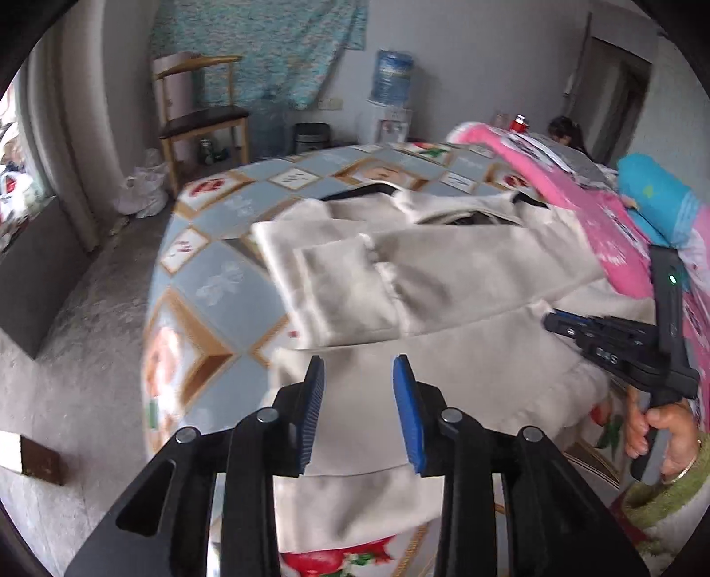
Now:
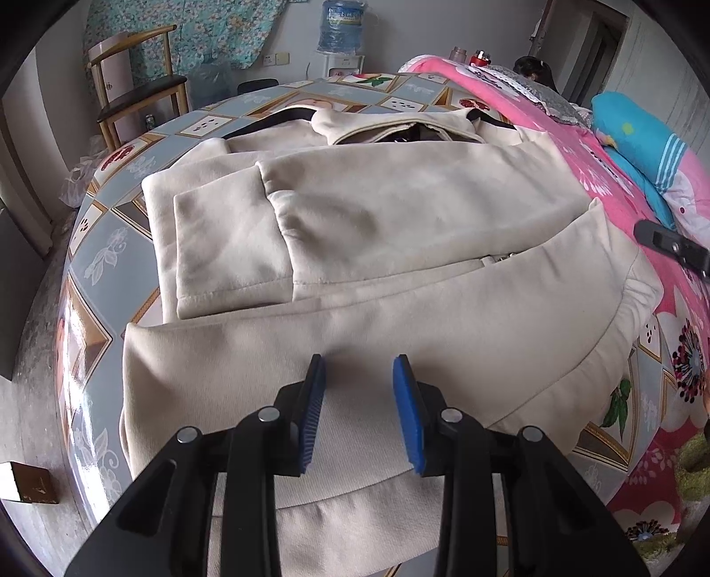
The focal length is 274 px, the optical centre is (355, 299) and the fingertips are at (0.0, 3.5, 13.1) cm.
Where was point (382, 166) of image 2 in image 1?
[451, 246]
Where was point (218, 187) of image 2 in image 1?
[334, 249]
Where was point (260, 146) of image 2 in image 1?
[354, 213]
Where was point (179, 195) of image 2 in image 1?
[302, 249]
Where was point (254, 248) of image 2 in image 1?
[372, 303]
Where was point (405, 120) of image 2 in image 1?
[467, 208]
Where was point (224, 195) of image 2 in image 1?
[341, 256]
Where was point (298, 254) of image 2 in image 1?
[404, 312]
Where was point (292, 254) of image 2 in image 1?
[400, 312]
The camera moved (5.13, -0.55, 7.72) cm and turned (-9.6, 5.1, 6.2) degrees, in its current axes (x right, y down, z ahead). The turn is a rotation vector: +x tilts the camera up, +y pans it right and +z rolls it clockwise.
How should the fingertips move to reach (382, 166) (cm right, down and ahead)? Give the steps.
In image 1: (451, 246)
Lens distortion: too large to triangulate
Depth by eye ≈ 21.8 cm
Right of the camera ≈ 2.4 cm
Down from the camera ≈ -11.7 cm
Offset = (right, down, depth) - fingertips = (2.4, -11.7, 21.8) - (0.0, 3.5, 13.1) = (2.4, -15.2, 8.7) cm
Would the fingertips close on that exact spot? no
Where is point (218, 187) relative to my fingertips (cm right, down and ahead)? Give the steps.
In image 1: (334, 249)
Lens distortion: too large to triangulate
Depth by eye ≈ 17.2 cm
Right of the camera ≈ -10.2 cm
Down from the camera ≈ -8.4 cm
Offset = (right, down, depth) - fingertips = (-10.2, -8.4, 17.2) - (0.0, 3.5, 13.1) = (-10.2, -11.9, 4.1) cm
Would the fingertips close on that exact spot? no
